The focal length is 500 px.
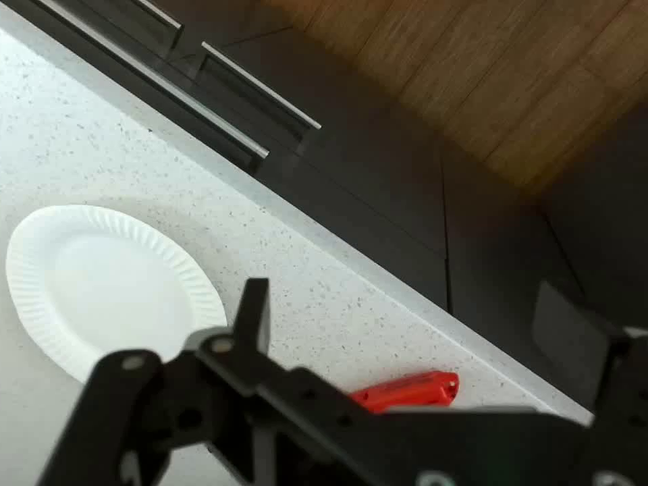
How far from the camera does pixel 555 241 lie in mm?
1019

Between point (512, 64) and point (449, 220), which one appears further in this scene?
point (512, 64)

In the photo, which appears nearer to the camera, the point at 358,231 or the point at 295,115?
the point at 358,231

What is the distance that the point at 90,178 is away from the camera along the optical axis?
1.365 feet

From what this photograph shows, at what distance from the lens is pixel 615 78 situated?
1.160 meters

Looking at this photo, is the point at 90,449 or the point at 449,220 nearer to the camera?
the point at 90,449

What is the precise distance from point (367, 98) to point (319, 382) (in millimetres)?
1012

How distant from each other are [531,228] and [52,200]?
2.813ft

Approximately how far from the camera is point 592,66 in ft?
3.805

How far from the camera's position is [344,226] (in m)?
0.505

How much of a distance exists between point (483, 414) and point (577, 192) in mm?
1129

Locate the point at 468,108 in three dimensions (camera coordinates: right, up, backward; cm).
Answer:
(36.0, 33.6, -125.1)

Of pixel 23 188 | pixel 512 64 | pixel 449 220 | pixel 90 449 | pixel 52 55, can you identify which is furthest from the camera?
pixel 512 64

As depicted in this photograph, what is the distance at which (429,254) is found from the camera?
58.1 cm

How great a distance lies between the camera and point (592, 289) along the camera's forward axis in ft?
2.697

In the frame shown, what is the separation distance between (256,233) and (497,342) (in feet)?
0.887

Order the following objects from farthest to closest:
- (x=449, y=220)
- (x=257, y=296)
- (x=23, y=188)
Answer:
(x=449, y=220) → (x=23, y=188) → (x=257, y=296)

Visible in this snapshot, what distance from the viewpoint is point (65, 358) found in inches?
20.07

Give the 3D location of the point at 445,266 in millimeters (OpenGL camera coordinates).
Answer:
(141, -27, -585)

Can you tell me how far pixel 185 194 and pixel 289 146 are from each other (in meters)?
0.206

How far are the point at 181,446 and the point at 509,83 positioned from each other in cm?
127.0

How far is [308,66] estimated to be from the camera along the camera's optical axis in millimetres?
956

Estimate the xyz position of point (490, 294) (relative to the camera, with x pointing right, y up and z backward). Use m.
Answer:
(0.198, -0.062, -0.597)
